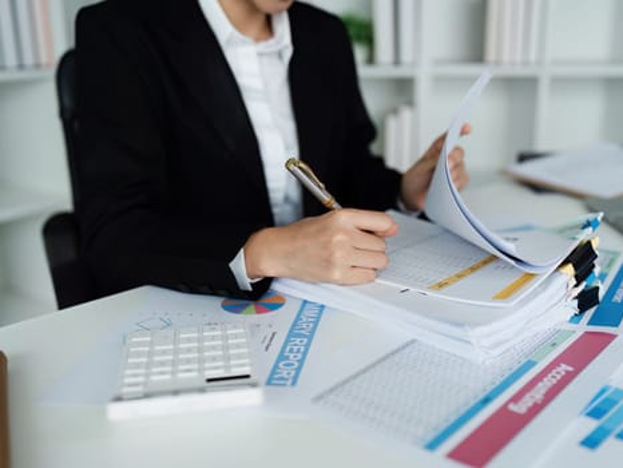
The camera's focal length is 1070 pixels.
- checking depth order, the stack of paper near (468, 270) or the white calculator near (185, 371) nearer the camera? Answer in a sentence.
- Of the stack of paper near (468, 270) and the white calculator near (185, 371), the camera is closer to the white calculator.
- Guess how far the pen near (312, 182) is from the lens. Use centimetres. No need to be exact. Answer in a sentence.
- In camera coordinates, the pen near (312, 182) has a depth of 127 centimetres.
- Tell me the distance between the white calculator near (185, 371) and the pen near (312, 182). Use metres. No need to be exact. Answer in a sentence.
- The estimated distance from the pen near (312, 182) to the white calculator near (185, 371) is 0.32 metres.
